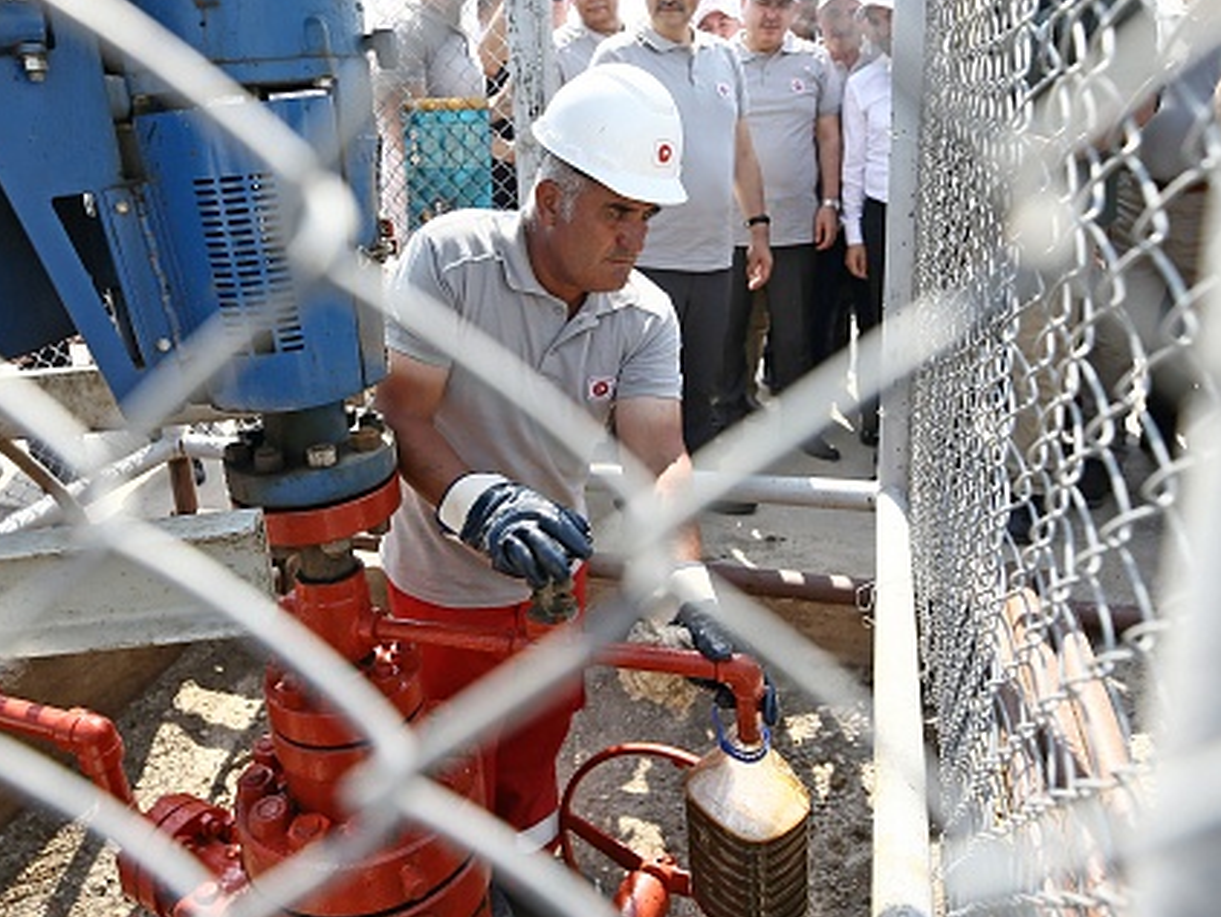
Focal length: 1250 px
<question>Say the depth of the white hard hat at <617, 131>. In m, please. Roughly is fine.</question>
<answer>1.9 metres</answer>
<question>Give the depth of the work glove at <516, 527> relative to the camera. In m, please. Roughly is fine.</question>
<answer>1.6 metres</answer>
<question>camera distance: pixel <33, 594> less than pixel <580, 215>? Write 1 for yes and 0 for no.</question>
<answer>1</answer>
